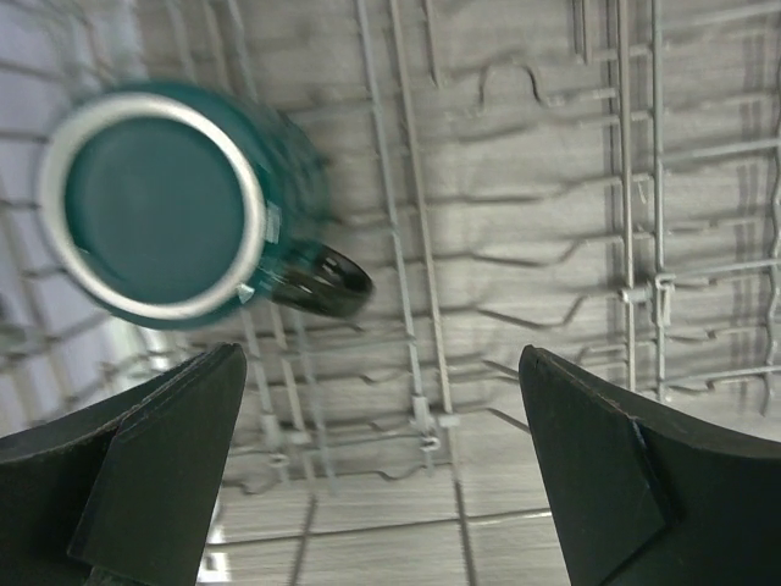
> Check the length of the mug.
close to 12.1 cm
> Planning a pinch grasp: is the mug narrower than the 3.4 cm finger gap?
no
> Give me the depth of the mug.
It's roughly 14.9 cm from the lens.
